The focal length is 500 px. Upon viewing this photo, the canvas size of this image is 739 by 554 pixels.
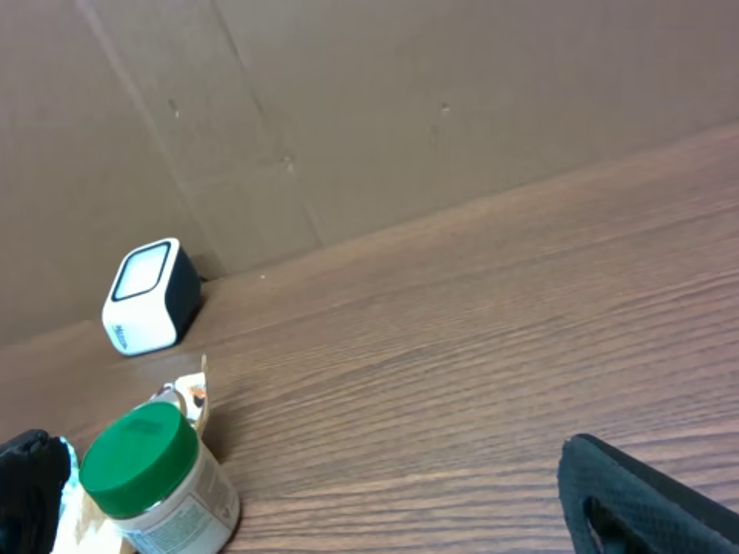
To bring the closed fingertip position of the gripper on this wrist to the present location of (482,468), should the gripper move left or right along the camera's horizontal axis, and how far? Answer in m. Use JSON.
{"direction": "right", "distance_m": 0.074}

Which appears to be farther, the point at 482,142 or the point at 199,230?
the point at 199,230

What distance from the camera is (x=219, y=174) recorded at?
614mm

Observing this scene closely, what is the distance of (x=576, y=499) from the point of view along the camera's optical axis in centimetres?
9.5

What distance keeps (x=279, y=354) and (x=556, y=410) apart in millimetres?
252

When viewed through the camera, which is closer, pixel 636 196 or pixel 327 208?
pixel 636 196

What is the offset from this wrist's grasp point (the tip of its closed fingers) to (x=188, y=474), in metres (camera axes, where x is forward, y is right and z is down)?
(0.183, -0.094, 0.079)

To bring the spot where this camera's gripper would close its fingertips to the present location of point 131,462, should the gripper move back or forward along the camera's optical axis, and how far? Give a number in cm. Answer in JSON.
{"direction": "forward", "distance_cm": 17.2}

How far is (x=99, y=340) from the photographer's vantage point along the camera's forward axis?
2.122ft

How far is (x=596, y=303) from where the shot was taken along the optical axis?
0.382m

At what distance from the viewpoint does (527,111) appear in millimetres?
559

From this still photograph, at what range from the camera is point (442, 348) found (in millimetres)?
397

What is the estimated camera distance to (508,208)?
0.565m

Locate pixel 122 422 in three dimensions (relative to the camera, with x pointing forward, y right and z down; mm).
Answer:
(304, -158, 93)

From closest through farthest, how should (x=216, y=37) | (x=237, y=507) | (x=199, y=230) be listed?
(x=237, y=507)
(x=216, y=37)
(x=199, y=230)

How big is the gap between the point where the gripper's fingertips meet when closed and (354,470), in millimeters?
245

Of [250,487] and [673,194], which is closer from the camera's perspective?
[250,487]

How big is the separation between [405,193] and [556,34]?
224 millimetres

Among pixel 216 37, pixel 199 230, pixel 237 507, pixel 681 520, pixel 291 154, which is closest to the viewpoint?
pixel 681 520

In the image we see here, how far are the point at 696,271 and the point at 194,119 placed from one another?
52.0 cm

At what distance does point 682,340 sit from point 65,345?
0.729m

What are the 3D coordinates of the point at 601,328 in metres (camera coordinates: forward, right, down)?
(0.359, 0.158, 0.035)

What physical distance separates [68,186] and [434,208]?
48.5 centimetres

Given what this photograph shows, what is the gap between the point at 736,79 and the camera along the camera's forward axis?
534 millimetres

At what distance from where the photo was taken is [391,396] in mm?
370

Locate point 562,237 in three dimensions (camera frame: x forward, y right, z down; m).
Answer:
(0.474, 0.175, -0.036)

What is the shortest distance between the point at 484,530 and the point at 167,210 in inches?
21.58
